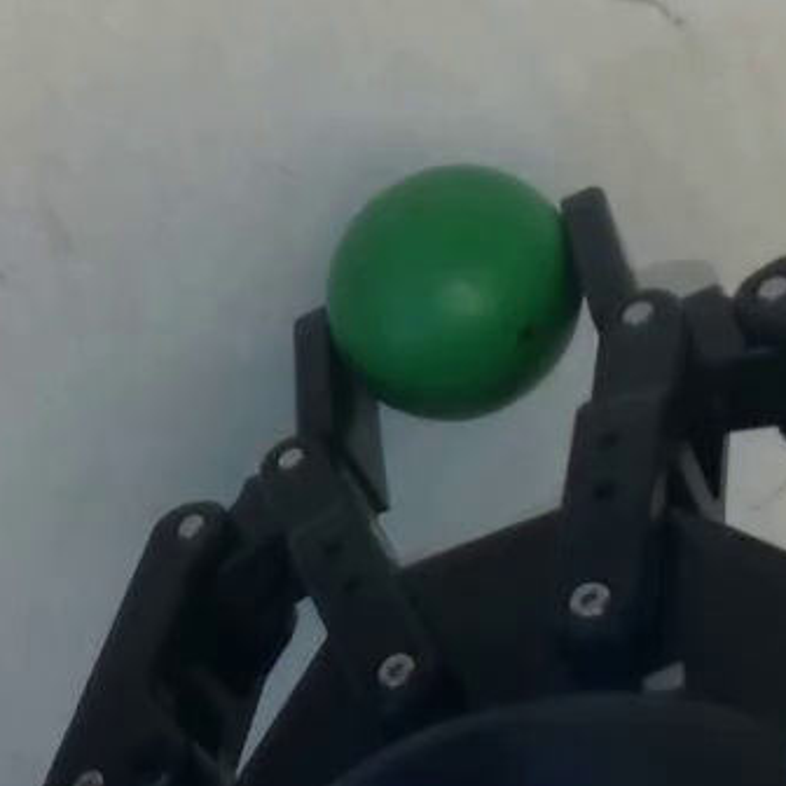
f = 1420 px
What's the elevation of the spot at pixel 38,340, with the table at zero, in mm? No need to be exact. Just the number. 0
